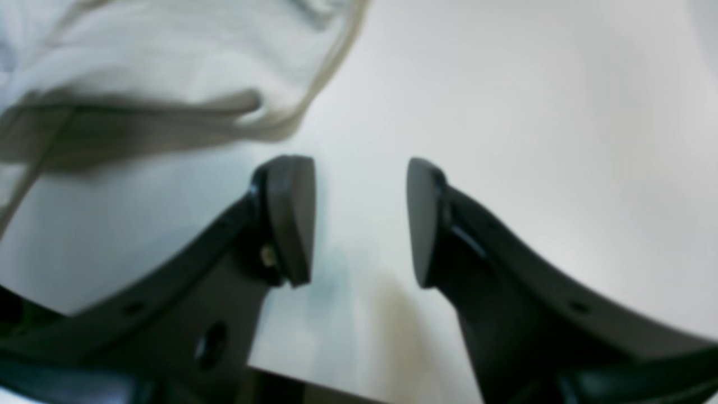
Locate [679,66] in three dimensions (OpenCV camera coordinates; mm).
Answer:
(189, -80, 178)

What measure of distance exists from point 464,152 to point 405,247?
2.54 inches

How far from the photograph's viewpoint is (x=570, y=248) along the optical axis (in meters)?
0.170

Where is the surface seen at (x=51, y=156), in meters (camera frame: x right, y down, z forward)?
(-0.192, -0.029, 0.188)

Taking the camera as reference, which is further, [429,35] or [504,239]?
[429,35]

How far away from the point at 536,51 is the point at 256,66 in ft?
0.554

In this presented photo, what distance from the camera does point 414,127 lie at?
0.180m

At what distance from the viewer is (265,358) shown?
17.0cm

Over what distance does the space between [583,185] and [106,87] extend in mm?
290

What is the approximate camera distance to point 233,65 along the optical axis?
0.188m

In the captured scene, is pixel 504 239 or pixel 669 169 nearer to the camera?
pixel 504 239

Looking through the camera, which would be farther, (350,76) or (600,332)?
(350,76)

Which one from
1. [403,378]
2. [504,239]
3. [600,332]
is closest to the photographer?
[600,332]

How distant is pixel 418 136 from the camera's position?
0.589 ft

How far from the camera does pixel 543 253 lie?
0.170m

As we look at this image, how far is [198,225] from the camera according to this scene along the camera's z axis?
7.09 inches

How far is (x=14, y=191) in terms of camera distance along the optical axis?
188 millimetres

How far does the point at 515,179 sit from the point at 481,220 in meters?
0.111

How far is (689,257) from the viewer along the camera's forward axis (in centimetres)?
16.6

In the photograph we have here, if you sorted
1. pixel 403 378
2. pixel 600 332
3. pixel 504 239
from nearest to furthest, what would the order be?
pixel 600 332, pixel 504 239, pixel 403 378

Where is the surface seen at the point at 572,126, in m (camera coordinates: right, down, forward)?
(0.122, -0.044, 0.176)

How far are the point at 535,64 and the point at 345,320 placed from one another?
185mm
